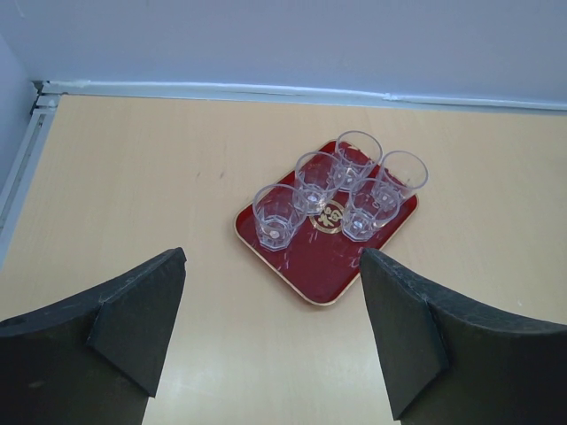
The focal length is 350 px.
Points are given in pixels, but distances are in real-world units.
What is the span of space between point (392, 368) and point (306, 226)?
0.360 m

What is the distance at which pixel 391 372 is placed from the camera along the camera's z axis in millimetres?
114

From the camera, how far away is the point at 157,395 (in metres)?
0.348

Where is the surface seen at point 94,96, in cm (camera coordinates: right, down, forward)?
(-30.8, -19.5, 55.2)

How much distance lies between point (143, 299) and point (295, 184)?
1.238ft

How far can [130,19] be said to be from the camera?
0.499 meters

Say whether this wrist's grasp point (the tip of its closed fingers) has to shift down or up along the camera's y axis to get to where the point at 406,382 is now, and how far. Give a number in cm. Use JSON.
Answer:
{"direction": "down", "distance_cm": 3.1}

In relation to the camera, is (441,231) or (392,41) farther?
(392,41)

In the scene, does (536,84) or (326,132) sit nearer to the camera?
(326,132)

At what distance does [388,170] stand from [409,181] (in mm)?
40

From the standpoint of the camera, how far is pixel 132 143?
0.510 meters

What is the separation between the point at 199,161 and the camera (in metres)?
0.508

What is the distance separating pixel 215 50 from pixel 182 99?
9.4cm

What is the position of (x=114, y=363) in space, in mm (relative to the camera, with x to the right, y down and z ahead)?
(-45, 39, 91)

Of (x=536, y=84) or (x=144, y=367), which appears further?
(x=536, y=84)

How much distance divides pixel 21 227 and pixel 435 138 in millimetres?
630

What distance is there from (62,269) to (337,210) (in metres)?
0.354

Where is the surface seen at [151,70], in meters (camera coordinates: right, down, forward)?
(-0.224, -0.245, 0.572)

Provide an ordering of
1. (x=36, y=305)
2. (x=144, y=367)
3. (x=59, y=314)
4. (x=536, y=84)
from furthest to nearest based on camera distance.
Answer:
(x=536, y=84) > (x=36, y=305) > (x=144, y=367) > (x=59, y=314)

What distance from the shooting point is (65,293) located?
15.26 inches

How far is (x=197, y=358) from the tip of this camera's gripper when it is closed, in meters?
0.274

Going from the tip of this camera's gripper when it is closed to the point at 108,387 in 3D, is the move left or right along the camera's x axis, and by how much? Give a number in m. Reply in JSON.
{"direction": "left", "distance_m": 0.040}

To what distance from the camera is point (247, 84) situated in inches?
23.90

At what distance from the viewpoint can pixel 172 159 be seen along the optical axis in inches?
19.83

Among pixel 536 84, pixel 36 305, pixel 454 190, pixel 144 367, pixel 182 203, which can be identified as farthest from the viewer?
pixel 536 84

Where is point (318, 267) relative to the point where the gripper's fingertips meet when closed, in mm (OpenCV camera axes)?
(47, 47, 289)

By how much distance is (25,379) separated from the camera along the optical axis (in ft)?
0.199
